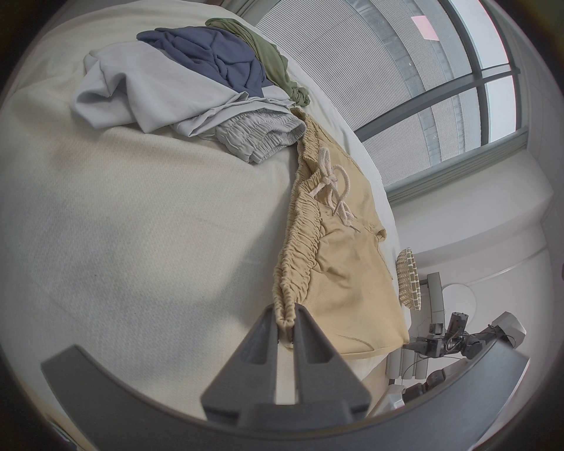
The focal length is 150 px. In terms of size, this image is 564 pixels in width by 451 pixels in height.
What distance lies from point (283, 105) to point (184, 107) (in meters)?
0.170

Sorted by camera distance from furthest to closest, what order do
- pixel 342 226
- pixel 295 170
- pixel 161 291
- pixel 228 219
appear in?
1. pixel 295 170
2. pixel 342 226
3. pixel 228 219
4. pixel 161 291

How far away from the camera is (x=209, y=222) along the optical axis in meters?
0.103

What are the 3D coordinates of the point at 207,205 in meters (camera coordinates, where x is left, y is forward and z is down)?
(0.054, 0.105, -0.015)

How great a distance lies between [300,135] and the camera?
0.197 m

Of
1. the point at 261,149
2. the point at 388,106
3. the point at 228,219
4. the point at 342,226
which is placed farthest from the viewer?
the point at 388,106

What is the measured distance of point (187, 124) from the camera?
3.74 inches

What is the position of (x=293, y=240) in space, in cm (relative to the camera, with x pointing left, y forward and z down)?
(-0.9, 11.2, 1.0)

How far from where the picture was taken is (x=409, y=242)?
1.560 m

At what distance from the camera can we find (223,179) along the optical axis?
0.119m

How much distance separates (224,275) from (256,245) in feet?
0.122

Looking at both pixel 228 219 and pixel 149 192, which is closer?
pixel 149 192

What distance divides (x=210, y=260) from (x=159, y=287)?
37 millimetres

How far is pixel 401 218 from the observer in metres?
1.737

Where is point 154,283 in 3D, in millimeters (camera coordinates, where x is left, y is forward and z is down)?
(73, 68, 33)

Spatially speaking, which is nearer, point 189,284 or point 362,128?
point 189,284

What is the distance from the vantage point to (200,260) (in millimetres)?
92

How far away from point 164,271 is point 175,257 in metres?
0.010

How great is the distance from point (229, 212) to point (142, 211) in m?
0.062

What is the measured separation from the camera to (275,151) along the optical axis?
6.45 inches

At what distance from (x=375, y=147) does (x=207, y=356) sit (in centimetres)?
191.3

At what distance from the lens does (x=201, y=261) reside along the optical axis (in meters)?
0.092

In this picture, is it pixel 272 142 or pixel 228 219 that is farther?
pixel 272 142
